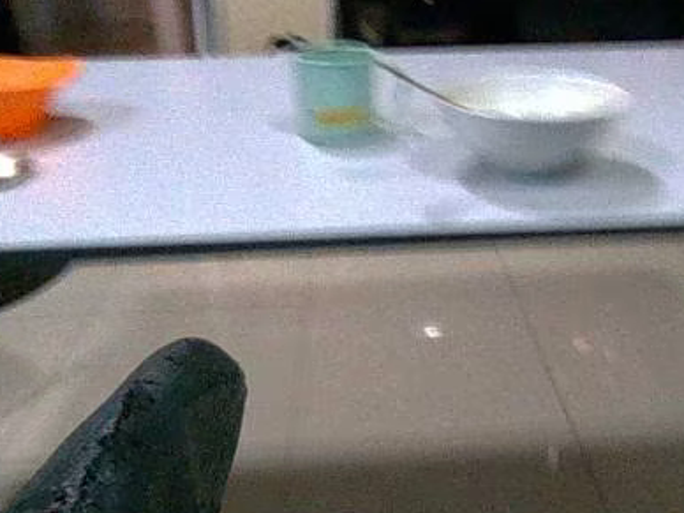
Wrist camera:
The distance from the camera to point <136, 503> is 2.6 in.
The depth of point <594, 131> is 20.5 in.
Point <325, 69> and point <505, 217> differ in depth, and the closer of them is point <505, 217>.
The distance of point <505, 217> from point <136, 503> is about 17.6 in.
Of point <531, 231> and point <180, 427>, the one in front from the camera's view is point <180, 427>.
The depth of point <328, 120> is 25.2 in.
